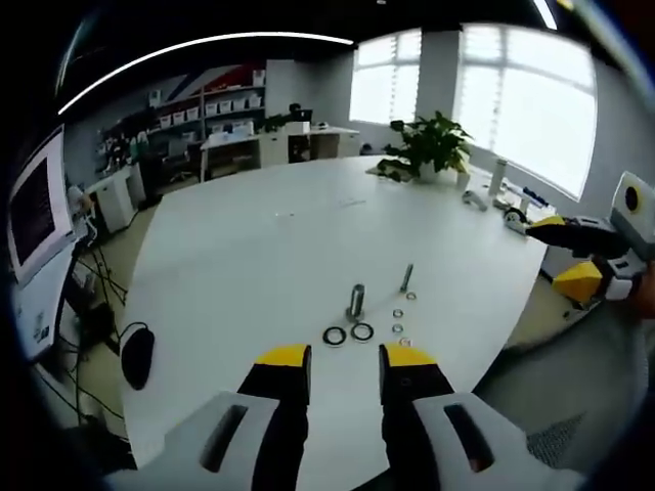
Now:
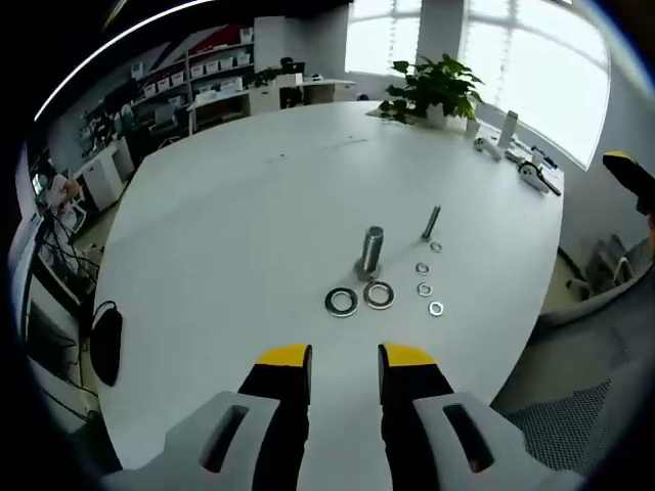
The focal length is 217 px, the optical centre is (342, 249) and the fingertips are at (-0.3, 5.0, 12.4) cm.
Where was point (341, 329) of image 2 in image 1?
[334, 357]
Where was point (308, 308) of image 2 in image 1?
[308, 339]
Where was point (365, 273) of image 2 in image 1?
[353, 317]
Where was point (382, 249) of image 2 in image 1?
[364, 300]
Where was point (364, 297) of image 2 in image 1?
[351, 333]
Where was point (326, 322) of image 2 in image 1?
[323, 351]
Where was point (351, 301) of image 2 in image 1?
[341, 336]
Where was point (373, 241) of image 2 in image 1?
[357, 295]
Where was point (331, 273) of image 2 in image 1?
[326, 315]
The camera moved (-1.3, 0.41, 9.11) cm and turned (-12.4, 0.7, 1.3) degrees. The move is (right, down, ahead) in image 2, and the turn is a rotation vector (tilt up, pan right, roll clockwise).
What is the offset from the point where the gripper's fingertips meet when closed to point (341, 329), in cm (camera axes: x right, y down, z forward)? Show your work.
Same point in image 1: (334, 357)
Lens distortion: too large to triangulate
Estimated depth ≈ 21.1 cm
Right of the camera ≈ -0.2 cm
Down from the camera ≈ 8.2 cm
From the fingertips = (right, down, depth) - fingertips = (-0.2, 8.2, 21.1) - (-0.3, 5.0, 12.4) = (0.1, 3.2, 8.7) cm
Between the fingers? no
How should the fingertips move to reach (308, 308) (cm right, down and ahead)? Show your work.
Same point in image 1: (308, 339)
Lens distortion: too large to triangulate
Estimated depth ≈ 22.5 cm
Right of the camera ≈ -3.7 cm
Down from the camera ≈ 6.4 cm
From the fingertips = (right, down, depth) - fingertips = (-3.7, 6.4, 22.5) - (-0.3, 5.0, 12.4) = (-3.4, 1.4, 10.1) cm
Between the fingers? no
